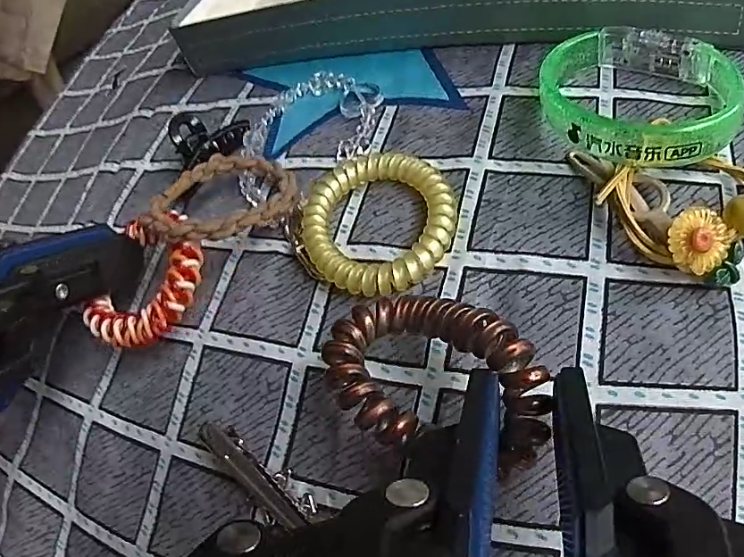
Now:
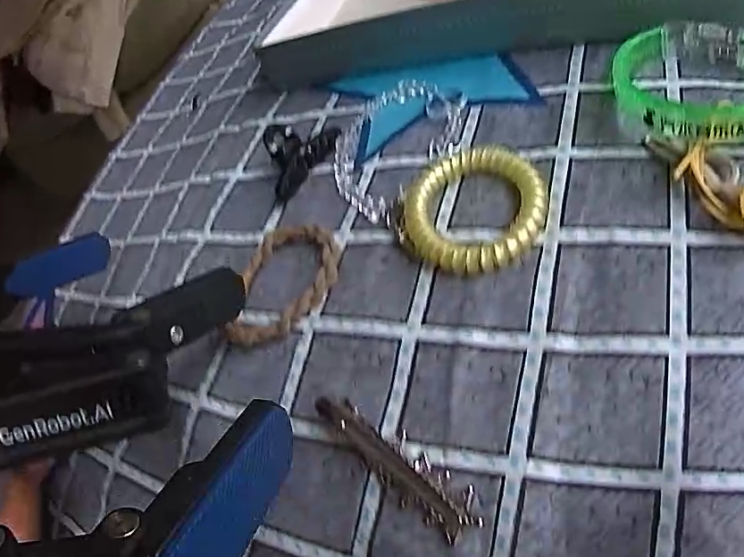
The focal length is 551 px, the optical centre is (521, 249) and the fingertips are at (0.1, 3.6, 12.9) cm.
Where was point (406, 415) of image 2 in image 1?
[293, 449]
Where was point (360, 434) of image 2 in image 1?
[241, 464]
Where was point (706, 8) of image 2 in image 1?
[649, 14]
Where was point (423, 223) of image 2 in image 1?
[320, 234]
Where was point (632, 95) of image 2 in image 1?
[558, 106]
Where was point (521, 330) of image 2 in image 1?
[416, 364]
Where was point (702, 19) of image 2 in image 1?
[645, 25]
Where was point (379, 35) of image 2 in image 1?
[301, 20]
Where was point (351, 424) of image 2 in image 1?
[233, 452]
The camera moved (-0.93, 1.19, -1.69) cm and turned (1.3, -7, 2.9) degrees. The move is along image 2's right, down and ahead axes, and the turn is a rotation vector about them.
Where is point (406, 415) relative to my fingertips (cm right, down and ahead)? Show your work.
In image 1: (293, 449)
Lens distortion: too large to triangulate
Depth ≈ 16.3 cm
Right of the camera ≈ -3.6 cm
Down from the camera ≈ 5.2 cm
Offset = (right, down, depth) − fingertips = (-3.6, 5.2, 16.3) − (0.1, 3.6, 12.9) = (-3.7, 1.6, 3.4) cm
Between the fingers? no
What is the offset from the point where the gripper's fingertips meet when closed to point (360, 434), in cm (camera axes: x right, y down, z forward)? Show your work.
In image 1: (241, 464)
Lens distortion: too large to triangulate
Depth ≈ 15.2 cm
Right of the camera ≈ -4.8 cm
Down from the camera ≈ 5.5 cm
Offset = (right, down, depth) − fingertips = (-4.8, 5.5, 15.2) − (0.1, 3.6, 12.9) = (-4.9, 1.9, 2.3) cm
Between the fingers? no
